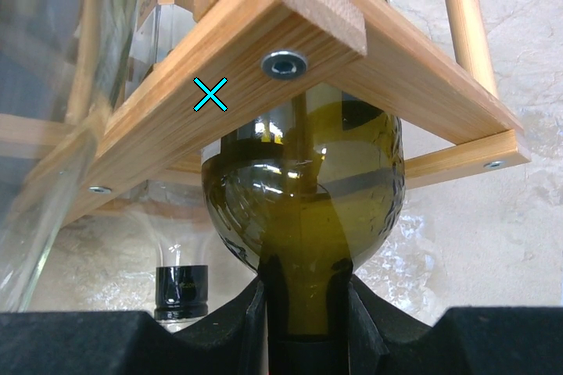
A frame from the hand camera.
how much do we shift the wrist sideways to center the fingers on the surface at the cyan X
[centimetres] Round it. Left: 2 centimeters.
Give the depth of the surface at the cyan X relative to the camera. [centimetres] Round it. Around 7 centimeters.
